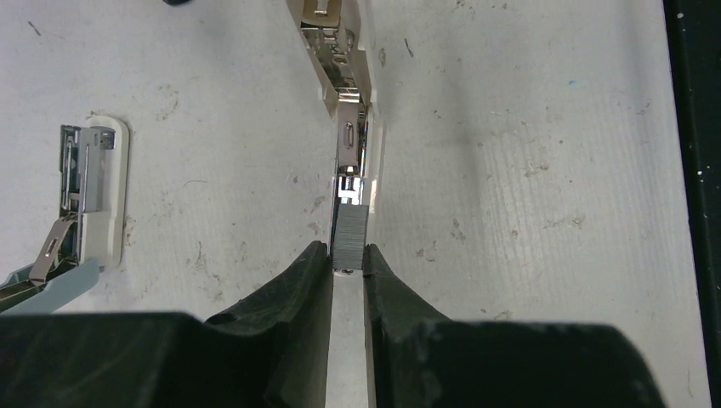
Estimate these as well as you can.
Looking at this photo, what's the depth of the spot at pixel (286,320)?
7.2cm
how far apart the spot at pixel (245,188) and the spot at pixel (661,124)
25.0cm
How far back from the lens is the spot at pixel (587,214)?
21.3cm
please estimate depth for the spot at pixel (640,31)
20.3cm
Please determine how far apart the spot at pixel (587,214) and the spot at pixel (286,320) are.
20.5cm
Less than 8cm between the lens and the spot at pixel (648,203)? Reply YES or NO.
NO
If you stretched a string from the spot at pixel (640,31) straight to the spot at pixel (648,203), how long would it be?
9.7cm
